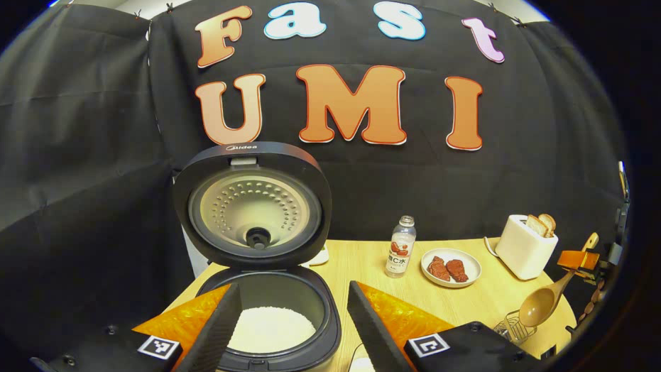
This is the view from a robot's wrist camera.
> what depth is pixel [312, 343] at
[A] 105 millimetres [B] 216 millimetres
B
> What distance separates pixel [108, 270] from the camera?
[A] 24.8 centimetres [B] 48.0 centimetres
B
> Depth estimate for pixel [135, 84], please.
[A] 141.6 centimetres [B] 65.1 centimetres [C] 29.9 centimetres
B
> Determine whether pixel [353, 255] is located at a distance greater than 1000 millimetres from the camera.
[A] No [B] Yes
A
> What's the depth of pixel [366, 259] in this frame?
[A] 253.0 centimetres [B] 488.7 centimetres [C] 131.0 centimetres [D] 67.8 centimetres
D
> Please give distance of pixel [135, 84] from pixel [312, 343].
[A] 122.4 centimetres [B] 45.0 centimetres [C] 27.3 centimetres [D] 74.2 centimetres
A
